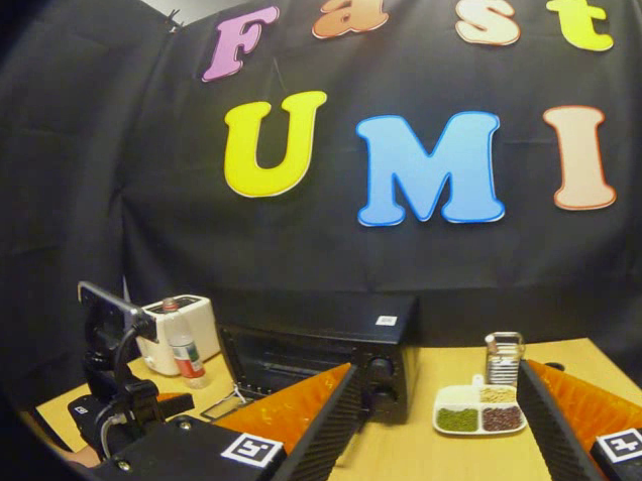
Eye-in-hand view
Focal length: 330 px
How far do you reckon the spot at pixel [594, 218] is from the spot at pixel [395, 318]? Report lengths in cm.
56.6 cm
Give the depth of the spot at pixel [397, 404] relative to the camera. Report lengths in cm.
44.2 cm
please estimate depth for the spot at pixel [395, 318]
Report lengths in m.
0.515 m
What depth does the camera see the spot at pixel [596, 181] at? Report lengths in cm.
56.0 cm
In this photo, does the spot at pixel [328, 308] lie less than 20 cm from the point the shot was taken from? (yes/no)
no
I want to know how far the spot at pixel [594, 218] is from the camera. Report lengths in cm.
57.0 cm
